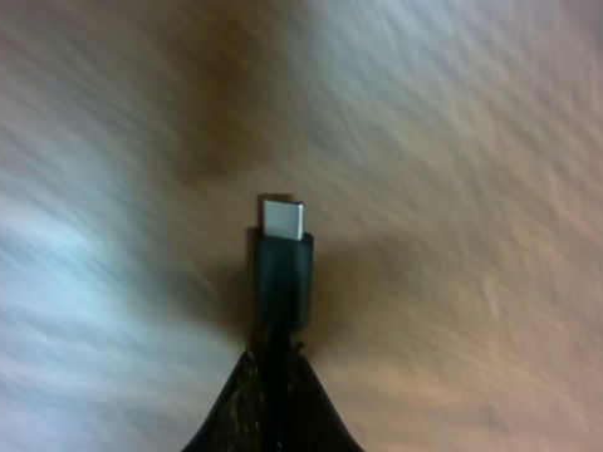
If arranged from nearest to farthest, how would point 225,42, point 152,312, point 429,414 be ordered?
point 225,42 → point 152,312 → point 429,414

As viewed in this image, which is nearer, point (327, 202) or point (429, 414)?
point (327, 202)

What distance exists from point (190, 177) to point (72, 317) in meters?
0.043

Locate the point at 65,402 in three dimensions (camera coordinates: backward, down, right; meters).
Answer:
(-0.098, 0.044, -0.058)

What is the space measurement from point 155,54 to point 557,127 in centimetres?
8.1

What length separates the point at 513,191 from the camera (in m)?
0.091

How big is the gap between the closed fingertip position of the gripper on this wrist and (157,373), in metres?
0.031

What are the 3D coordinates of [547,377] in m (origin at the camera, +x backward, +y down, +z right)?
(-0.120, 0.044, 0.071)

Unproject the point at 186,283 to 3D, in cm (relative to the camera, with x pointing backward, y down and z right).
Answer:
(-8.8, 1.3, -2.5)

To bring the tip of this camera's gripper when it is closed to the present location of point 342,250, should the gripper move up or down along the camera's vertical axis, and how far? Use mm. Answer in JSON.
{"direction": "up", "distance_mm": 29}

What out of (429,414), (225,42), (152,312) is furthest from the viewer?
(429,414)

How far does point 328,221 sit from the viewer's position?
87mm

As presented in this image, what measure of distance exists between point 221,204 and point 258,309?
2.7 centimetres

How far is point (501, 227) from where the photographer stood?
0.311ft

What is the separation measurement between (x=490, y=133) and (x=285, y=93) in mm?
43

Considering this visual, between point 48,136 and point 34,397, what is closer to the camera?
point 48,136

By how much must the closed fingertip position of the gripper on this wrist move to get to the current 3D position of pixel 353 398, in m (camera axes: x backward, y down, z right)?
(-0.017, 0.013, 0.018)

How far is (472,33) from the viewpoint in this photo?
0.075 meters

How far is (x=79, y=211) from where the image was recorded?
0.256ft

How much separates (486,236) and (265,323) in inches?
2.15

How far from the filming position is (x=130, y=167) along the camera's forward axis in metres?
0.076

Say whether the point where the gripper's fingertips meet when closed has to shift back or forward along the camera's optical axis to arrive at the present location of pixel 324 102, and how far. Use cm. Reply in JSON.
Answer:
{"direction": "back", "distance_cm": 1.8}

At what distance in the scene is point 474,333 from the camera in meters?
0.108

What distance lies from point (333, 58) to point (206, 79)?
2.3cm

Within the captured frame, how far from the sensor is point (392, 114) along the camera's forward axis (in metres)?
0.079

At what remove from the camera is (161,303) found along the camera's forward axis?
0.294 feet
